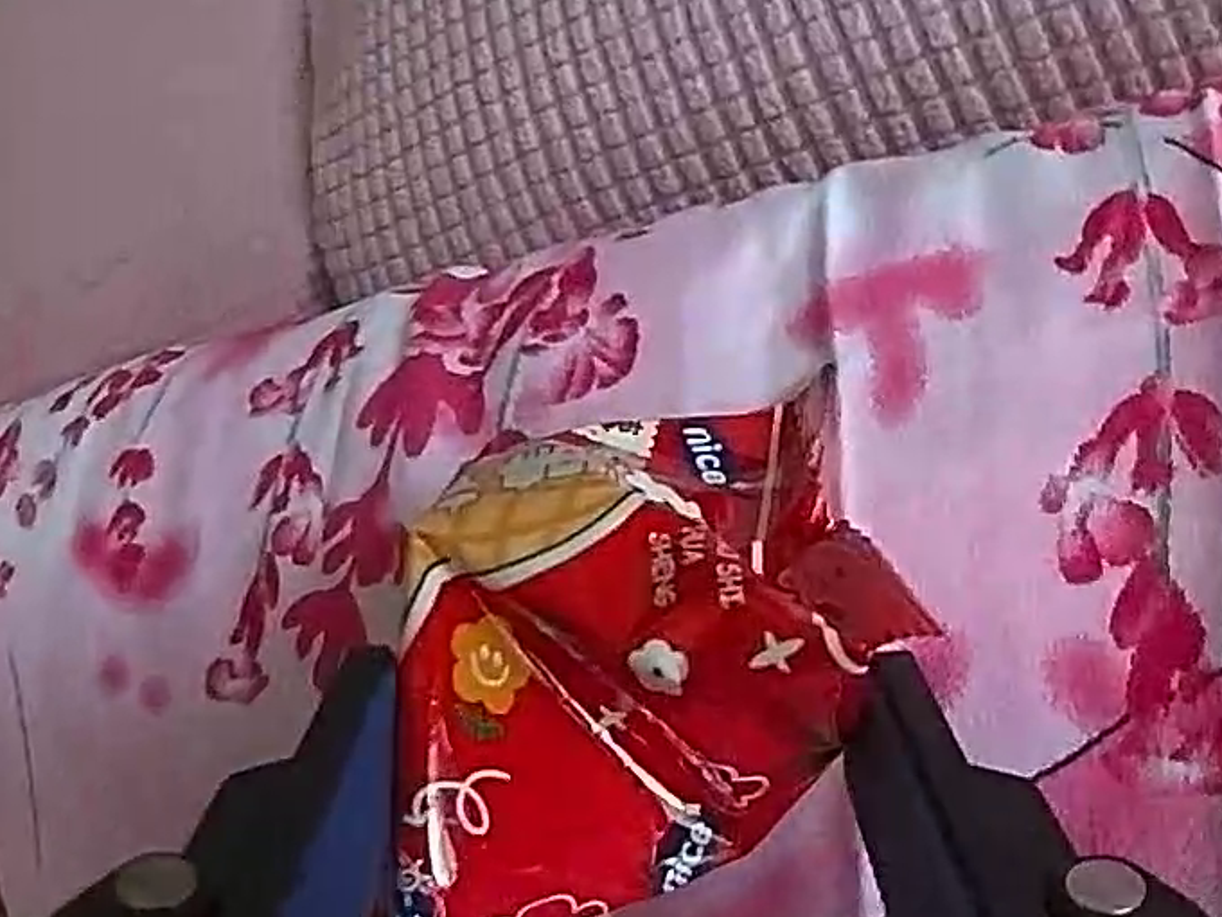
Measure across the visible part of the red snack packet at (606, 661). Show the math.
Actual size ≈ 5.3 cm
Edges: (525, 444), (689, 880)
Size in the image = √((689 − 525)² + (880 − 444)²) = 466 px
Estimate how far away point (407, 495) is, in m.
0.184
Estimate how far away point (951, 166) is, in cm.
15.6
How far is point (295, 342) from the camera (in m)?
0.227
